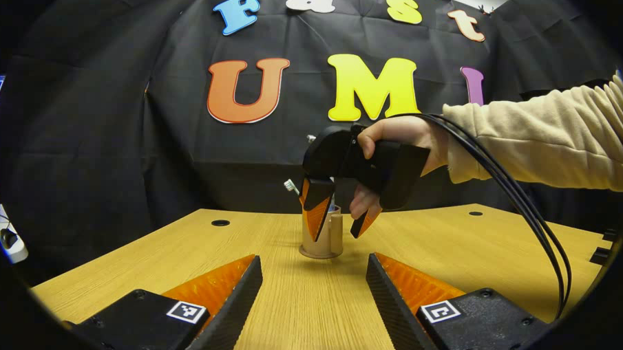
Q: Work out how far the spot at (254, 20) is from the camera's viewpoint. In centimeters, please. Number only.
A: 66.4
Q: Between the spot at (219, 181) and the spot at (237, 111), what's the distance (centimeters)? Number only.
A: 27.2
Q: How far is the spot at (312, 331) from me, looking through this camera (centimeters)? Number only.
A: 18.5
